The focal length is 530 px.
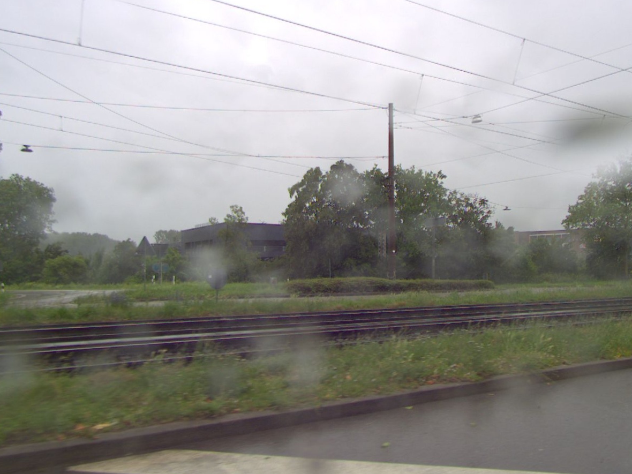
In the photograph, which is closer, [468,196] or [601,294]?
[601,294]

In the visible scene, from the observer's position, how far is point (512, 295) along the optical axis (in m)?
19.3

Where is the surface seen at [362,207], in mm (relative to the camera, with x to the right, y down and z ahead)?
(4393, -2714, 50422)

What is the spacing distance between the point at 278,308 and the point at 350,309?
195 cm

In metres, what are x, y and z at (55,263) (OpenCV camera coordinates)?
(-33.86, 3.33, 68.48)

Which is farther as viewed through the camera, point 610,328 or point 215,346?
point 610,328

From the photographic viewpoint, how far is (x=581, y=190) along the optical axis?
62194 mm

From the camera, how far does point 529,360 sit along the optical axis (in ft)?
21.5

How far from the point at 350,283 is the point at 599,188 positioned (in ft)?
153

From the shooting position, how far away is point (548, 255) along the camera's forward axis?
6165cm

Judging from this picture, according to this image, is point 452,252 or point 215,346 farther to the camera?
point 452,252

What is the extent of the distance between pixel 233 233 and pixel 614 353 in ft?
183

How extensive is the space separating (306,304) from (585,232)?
52.6 meters

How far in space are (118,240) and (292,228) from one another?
29995 mm

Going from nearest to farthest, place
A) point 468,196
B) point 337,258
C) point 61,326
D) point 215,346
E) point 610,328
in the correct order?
point 215,346 → point 610,328 → point 61,326 → point 337,258 → point 468,196

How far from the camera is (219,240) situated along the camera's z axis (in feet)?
200

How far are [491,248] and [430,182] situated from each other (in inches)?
348

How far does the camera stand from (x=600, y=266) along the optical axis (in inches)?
2277

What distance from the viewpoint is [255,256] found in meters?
55.4

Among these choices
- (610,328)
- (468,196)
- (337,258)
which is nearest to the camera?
(610,328)

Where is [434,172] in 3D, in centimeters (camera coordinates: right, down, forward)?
(1252, -655, 5636)

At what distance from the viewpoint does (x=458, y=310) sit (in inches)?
561

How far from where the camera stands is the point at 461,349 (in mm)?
6531
